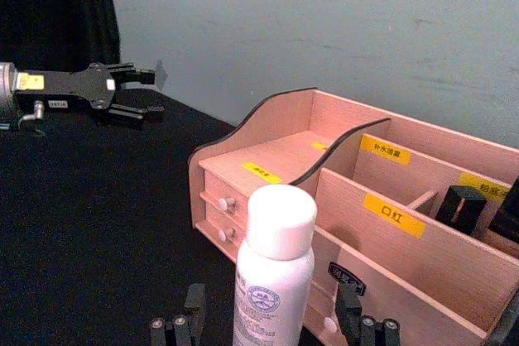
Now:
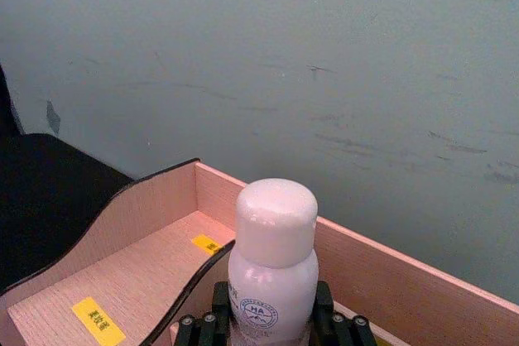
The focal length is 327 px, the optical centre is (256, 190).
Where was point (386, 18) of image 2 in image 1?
out of view
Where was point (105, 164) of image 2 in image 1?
[204, 113]
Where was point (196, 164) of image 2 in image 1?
[315, 91]
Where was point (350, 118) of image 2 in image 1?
[443, 60]
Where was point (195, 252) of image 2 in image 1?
[315, 150]
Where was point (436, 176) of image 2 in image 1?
[511, 104]
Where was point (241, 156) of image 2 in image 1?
hidden
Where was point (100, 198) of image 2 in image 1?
[208, 134]
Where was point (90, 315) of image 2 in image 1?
[255, 169]
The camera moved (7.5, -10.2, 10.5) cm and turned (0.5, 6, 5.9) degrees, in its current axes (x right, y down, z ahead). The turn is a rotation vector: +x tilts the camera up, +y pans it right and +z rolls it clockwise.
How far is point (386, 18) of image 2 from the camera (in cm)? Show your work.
In image 1: out of view, so can't triangulate
Estimated depth ~ 23.7 cm
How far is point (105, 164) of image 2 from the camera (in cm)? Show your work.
In image 1: (204, 113)
Lens distortion: small
With the camera's turn undone = (204, 113) rotated by (-0.5, -6, -5.9) degrees = (161, 122)
Disparity in x = 161 - 105 = 56 px
Pixels from centre = 161 - 256 = -95 px
Depth = (focal length * move right - pixels from centre * move ahead) / disparity = (327 * 7.5 - (-95) * 10.5) / 56 = (2452.5 - (-997.5)) / 56 = 3450 / 56 = 61.6 cm
